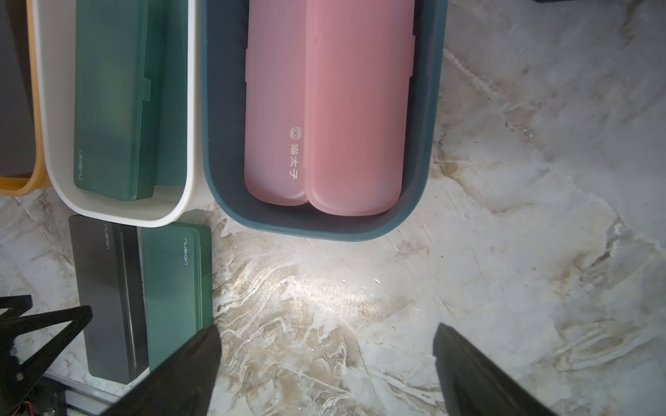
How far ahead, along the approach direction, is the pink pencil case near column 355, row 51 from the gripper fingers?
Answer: around 4.9 in
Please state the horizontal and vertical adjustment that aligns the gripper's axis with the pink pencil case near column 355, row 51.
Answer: right 0.7 in, up 4.2 in
